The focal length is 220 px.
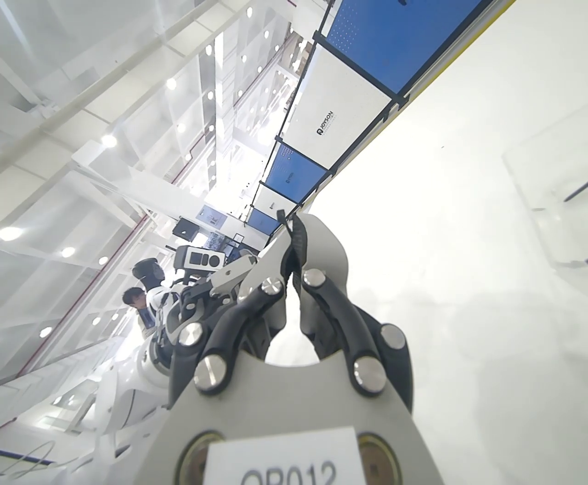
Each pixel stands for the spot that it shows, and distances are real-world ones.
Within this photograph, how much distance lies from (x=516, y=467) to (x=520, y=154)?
210 millimetres

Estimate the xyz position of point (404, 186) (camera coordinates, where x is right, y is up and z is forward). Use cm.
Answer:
(15.6, 6.6, 30.7)

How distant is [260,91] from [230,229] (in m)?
4.183

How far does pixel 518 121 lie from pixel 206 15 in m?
6.582

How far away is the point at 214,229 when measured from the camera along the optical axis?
4761 millimetres

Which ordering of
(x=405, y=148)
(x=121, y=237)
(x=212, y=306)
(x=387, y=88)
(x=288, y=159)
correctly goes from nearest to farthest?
1. (x=212, y=306)
2. (x=405, y=148)
3. (x=387, y=88)
4. (x=288, y=159)
5. (x=121, y=237)

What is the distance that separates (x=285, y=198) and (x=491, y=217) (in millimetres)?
4188

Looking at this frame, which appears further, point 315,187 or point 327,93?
point 315,187

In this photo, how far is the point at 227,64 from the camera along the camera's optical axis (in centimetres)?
511.7

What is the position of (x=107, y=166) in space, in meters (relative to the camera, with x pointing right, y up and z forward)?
(-3.602, 1.210, 3.832)

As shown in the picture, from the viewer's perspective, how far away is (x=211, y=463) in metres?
0.043

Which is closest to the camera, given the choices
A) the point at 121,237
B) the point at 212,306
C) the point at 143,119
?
the point at 212,306

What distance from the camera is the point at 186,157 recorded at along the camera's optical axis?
5758 mm

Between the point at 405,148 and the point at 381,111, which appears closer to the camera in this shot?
the point at 405,148

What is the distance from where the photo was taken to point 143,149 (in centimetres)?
465.3

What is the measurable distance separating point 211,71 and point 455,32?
18.146 feet

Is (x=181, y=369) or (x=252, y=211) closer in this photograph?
(x=181, y=369)

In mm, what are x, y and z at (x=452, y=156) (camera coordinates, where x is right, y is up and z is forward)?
(181, 88, 246)

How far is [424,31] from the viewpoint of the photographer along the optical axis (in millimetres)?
1735

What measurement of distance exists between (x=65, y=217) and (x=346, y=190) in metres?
5.694

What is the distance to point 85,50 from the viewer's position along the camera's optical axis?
3.188 metres

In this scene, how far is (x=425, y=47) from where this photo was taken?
5.967 ft

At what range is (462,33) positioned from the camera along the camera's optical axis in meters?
1.684
